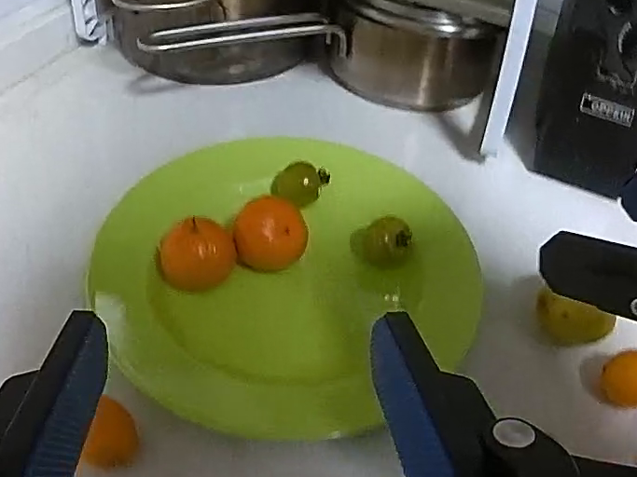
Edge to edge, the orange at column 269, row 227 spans 4.1 cm.
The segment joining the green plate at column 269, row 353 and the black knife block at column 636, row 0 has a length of 30.7 cm.
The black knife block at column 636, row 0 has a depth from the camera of 28.3 cm.
